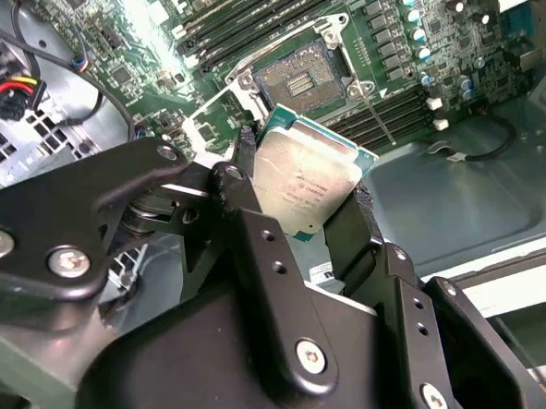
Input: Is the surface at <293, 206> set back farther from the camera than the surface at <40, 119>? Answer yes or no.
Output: No
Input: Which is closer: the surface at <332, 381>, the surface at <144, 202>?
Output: Out of the surface at <332, 381> and the surface at <144, 202>, closest to the camera is the surface at <332, 381>.
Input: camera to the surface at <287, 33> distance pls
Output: The surface at <287, 33> lies at roughly 26.4 cm from the camera.
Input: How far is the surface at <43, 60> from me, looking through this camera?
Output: The camera sees the surface at <43, 60> at a depth of 29.3 cm.
